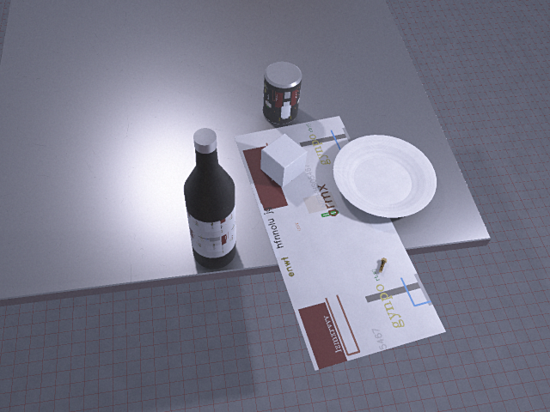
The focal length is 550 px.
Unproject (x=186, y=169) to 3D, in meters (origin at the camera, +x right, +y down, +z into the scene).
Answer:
(-0.172, -0.071, 1.059)

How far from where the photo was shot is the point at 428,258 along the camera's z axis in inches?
80.47

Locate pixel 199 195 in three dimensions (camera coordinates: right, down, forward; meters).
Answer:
(-0.107, -0.015, 0.777)

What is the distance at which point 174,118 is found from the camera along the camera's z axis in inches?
44.55

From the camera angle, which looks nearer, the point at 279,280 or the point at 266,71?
the point at 266,71

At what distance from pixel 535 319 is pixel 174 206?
4.900ft

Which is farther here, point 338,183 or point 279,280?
point 279,280

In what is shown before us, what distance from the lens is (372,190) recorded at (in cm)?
104.6

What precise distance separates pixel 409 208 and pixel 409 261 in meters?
0.105

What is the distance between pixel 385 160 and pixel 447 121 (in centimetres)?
149.4

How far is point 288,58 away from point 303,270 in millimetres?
545

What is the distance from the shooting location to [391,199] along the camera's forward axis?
1.037 meters

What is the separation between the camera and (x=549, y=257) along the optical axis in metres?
2.074

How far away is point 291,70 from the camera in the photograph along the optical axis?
42.14 inches

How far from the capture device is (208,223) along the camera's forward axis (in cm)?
82.0

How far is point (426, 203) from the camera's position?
1.011 metres

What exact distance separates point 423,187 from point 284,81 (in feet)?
1.106

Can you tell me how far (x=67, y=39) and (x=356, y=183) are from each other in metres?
0.743

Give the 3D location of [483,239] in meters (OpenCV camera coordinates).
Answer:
(0.385, 0.063, 1.005)

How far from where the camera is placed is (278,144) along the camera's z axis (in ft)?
3.364
